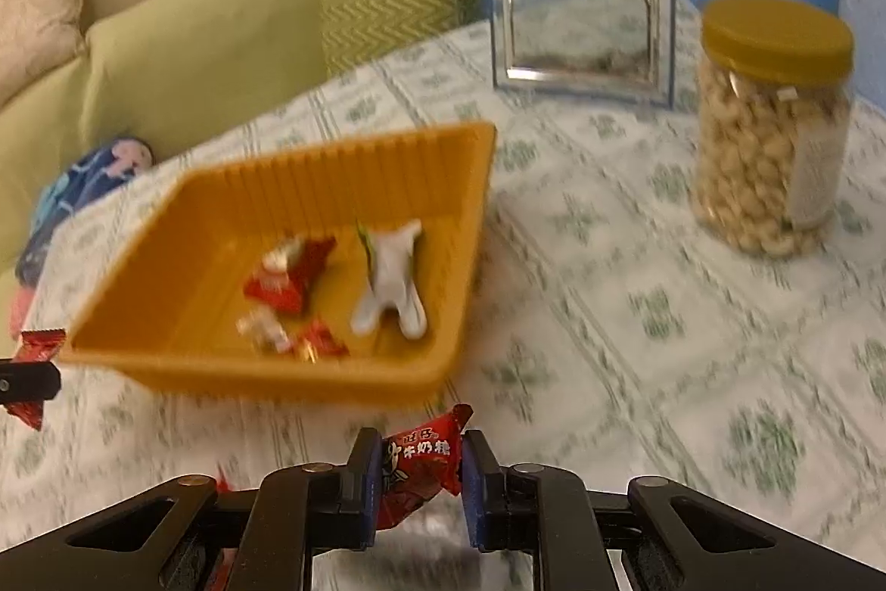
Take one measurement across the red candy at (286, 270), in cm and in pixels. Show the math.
Real span: about 5.1 cm
Edges: (269, 306), (302, 239)
Apparent span = sqrt((302 - 269)^2 + (306 - 239)^2) = 75 px
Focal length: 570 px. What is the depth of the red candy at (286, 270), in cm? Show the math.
Distance from the camera = focal length * real span / apparent span = 570 * 5.1 / 75 = 38.8 cm
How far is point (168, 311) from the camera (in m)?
0.402
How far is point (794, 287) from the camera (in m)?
0.279
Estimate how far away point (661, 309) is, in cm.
29.8
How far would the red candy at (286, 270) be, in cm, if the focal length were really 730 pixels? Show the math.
Distance from the camera = focal length * real span / apparent span = 730 * 5.1 / 75 = 49.6 cm
